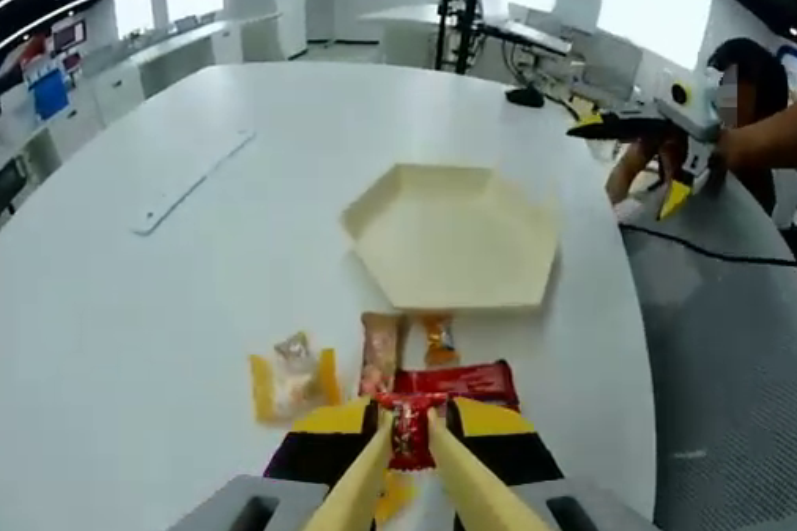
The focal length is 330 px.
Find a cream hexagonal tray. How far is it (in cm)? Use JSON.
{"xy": [452, 237], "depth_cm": 33.8}
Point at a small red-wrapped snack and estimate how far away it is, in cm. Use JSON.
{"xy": [411, 434], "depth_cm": 10.5}
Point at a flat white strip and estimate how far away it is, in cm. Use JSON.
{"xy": [191, 183], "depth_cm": 39.4}
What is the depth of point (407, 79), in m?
0.715
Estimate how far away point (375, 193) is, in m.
0.345
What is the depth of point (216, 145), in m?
0.469
